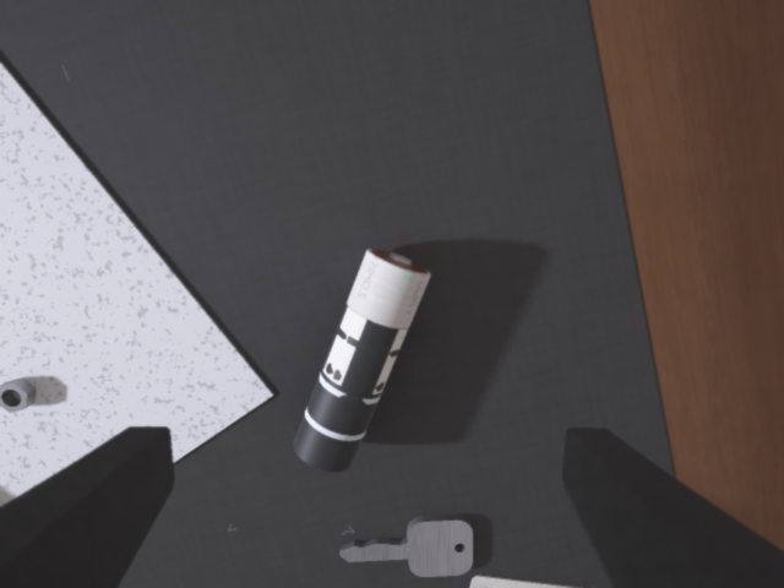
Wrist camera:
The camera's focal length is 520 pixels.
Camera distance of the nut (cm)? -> 17.0cm.
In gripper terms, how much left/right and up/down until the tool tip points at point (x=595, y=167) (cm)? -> Right 7.0cm, up 5.7cm.
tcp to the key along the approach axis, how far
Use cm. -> 7.3cm.
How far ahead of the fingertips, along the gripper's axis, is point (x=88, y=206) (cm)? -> 7.2cm.
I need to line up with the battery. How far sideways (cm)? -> Left 0.4cm.
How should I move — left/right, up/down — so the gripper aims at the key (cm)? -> Right 1.7cm, down 8.0cm.
